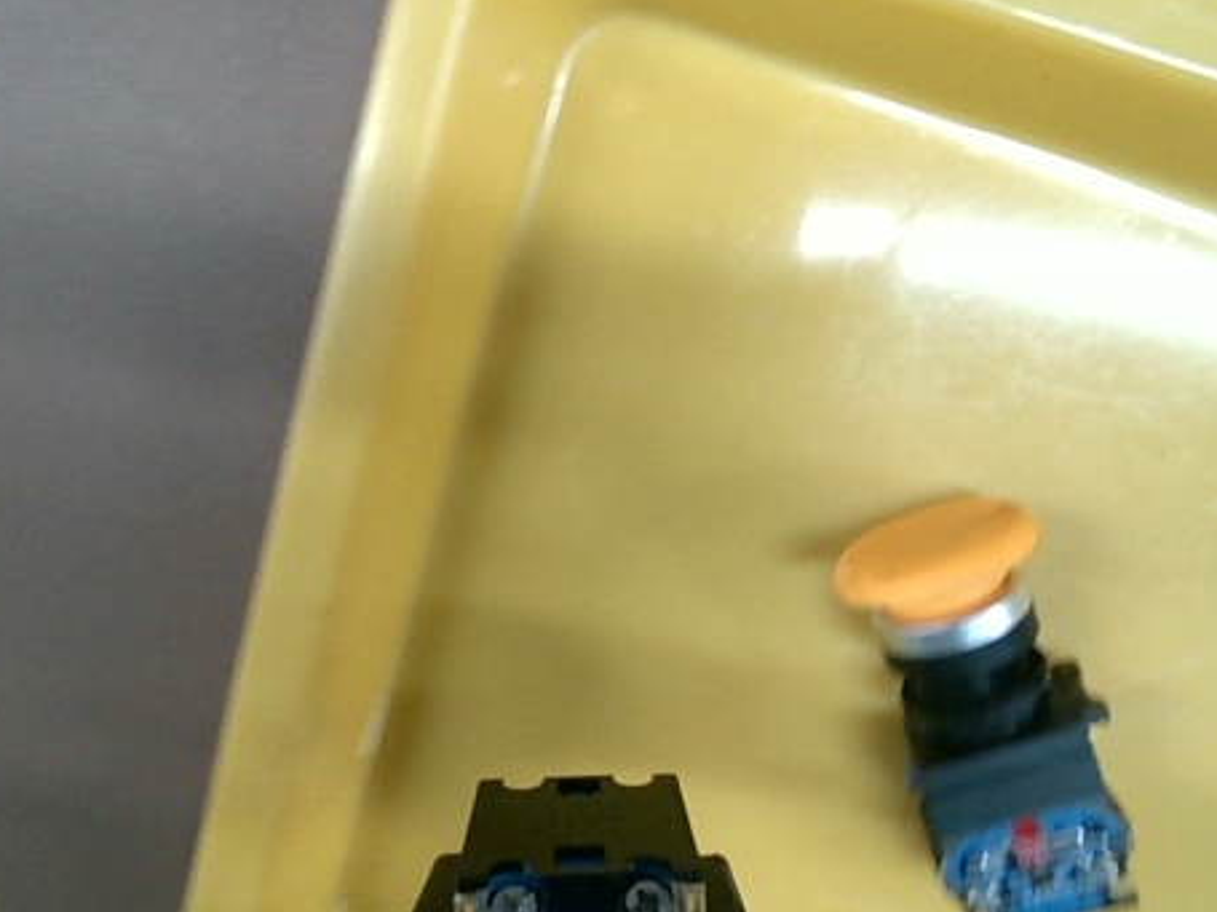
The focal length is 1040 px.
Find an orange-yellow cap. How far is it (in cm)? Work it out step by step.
Pixel: (929, 568)
Edges: (843, 601), (1037, 524)
Size in the image = sqrt((1037 - 843)^2 + (601 - 524)^2) = 209 px
Real size: about 3.9 cm
Depth = focal length * real size / size in the image = 1040 * 3.9 / 209 = 19.4 cm
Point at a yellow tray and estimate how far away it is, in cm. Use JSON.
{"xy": [782, 215], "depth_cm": 19.7}
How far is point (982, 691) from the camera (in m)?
0.186
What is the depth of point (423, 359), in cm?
20.2
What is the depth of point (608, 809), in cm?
13.7
